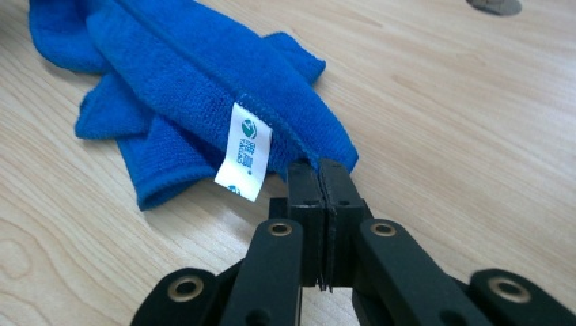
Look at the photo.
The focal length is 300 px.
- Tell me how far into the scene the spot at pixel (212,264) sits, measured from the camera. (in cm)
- 13.6 cm
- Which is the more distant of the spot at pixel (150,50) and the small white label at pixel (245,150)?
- the spot at pixel (150,50)
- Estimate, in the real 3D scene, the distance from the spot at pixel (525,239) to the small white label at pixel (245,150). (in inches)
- 5.7 in
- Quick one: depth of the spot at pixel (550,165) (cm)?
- 17.0 cm
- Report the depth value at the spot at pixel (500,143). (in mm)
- 179 mm
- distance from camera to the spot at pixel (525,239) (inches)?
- 5.7 in
